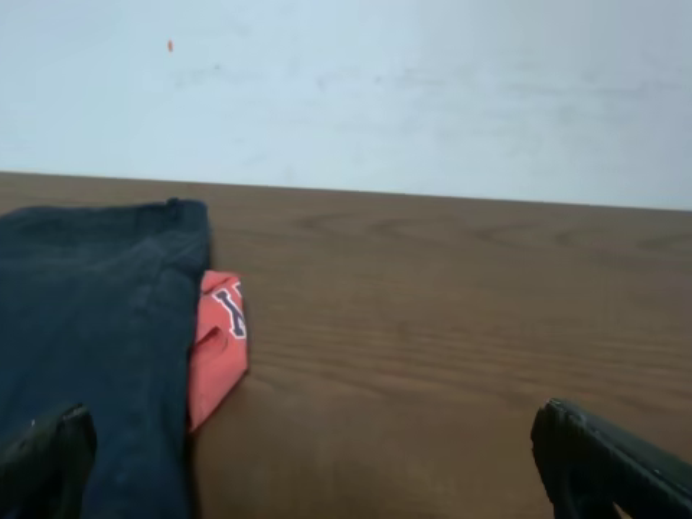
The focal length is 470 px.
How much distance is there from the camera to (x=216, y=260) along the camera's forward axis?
0.45 meters

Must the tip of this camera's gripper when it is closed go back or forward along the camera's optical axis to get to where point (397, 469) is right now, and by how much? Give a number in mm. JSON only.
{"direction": "forward", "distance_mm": 180}

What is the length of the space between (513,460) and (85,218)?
445 millimetres

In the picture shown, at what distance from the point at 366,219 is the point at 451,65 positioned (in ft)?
0.66

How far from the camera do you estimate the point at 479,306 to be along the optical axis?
42.2 centimetres

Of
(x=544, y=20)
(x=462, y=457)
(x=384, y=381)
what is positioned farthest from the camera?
(x=544, y=20)

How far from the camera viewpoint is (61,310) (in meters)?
0.29

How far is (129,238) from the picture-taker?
42.9cm

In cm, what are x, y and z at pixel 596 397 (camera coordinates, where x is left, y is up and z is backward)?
(-17.5, -9.7, -33.8)

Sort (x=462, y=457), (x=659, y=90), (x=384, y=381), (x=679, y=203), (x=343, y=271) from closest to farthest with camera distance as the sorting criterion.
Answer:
1. (x=462, y=457)
2. (x=384, y=381)
3. (x=343, y=271)
4. (x=659, y=90)
5. (x=679, y=203)

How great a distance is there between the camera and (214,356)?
300 millimetres

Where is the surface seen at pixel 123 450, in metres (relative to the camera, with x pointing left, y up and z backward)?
(0.115, -0.098, -0.233)

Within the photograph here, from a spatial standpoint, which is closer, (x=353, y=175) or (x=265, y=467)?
(x=265, y=467)

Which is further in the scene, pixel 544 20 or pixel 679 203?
pixel 679 203

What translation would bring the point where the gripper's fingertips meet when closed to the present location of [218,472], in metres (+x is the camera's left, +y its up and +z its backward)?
(0.066, -0.087, -0.166)

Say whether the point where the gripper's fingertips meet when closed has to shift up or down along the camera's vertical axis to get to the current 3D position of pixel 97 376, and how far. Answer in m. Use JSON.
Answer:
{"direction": "down", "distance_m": 0.033}

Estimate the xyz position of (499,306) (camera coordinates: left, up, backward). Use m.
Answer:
(-0.135, -0.042, -0.424)

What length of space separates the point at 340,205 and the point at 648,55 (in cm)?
38.4

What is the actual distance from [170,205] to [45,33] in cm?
26.5

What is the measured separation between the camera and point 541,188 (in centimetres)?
62.3

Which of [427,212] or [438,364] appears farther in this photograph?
[427,212]

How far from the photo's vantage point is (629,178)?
61.9cm

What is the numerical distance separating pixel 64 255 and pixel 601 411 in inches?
16.66

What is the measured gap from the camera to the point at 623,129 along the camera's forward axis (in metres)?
0.59

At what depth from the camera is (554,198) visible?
63.1cm

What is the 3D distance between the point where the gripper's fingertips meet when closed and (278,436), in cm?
20.8

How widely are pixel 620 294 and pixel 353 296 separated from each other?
0.26 meters
